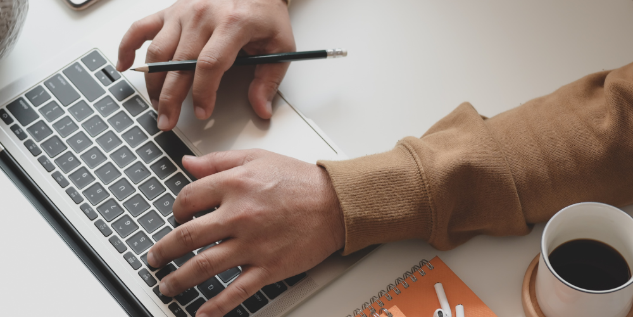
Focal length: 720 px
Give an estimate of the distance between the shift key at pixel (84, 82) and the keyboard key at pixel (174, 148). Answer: about 11cm
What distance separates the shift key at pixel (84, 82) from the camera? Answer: about 65cm
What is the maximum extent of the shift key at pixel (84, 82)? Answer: about 4cm
